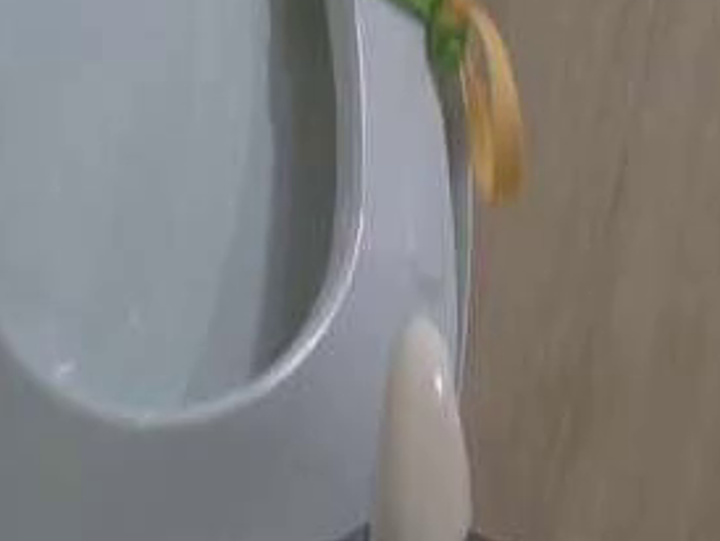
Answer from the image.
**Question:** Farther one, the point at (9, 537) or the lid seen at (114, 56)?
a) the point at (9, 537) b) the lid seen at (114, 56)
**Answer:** b) the lid seen at (114, 56)

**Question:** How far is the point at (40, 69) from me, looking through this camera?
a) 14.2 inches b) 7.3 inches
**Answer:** a) 14.2 inches

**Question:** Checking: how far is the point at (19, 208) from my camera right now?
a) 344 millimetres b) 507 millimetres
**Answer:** a) 344 millimetres

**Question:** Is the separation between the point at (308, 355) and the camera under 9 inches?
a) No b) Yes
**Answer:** a) No

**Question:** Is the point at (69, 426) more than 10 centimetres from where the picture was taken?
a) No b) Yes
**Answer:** b) Yes

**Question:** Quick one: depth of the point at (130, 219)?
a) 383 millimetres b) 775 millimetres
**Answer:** a) 383 millimetres

